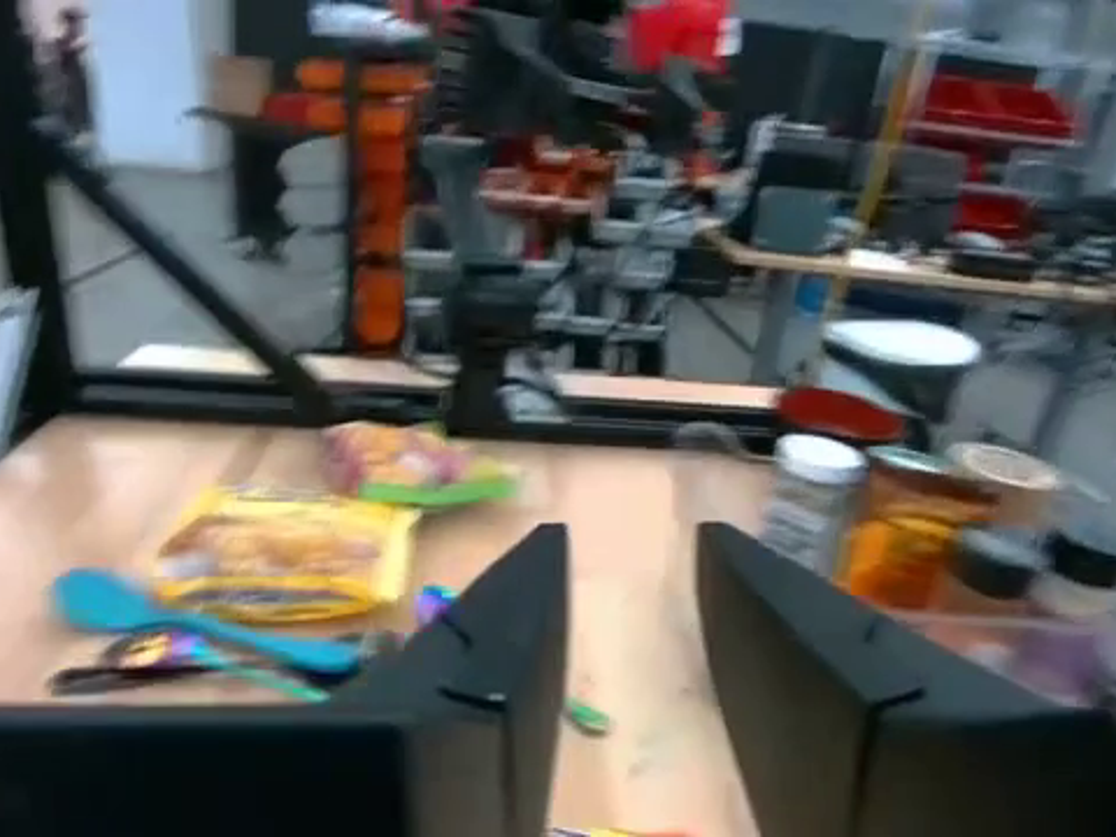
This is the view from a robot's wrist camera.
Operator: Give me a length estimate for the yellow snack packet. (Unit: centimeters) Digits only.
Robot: 13.9
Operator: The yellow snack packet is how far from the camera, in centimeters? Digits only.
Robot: 42.6
